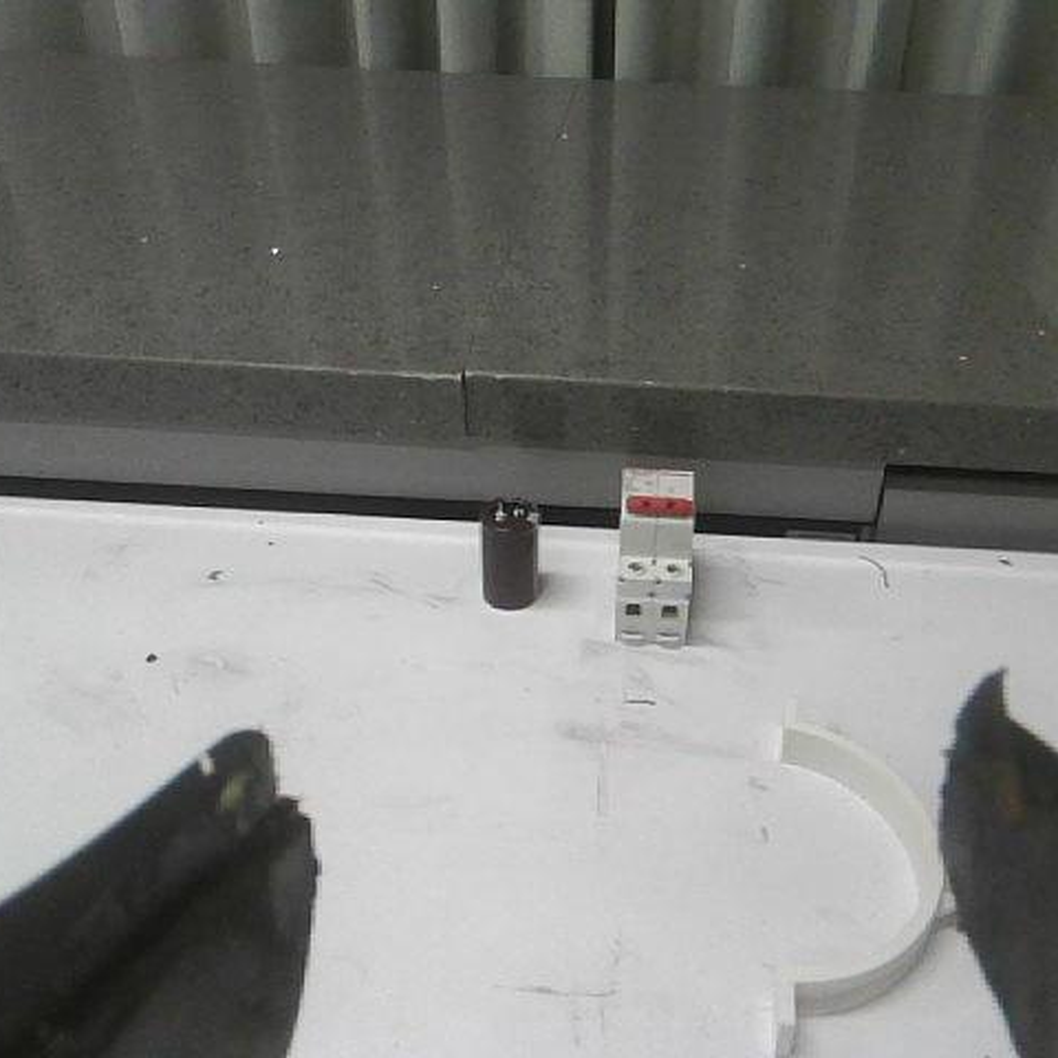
check: width of the breaker located at <651, 600> < 5 cm? Answer yes or no. yes
Along whichever side is longest, how long is the breaker located at <651, 600> in centimetres? 8.6 cm
Need depth of the breaker located at <651, 600> from the camera. Use centimetres. 51.9 cm
